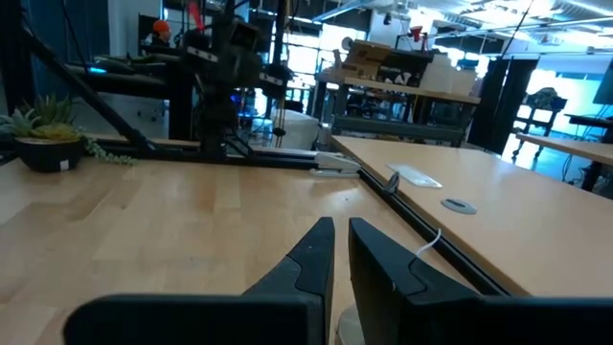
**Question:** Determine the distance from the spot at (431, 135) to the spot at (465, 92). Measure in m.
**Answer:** 0.482 m

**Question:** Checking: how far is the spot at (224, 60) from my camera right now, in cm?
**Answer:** 51.3 cm

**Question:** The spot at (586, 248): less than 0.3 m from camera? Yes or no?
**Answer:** no

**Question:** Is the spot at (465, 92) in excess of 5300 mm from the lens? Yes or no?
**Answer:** no

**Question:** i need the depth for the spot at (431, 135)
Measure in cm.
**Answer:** 254.3 cm

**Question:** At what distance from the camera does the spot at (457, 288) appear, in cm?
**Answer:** 6.0 cm

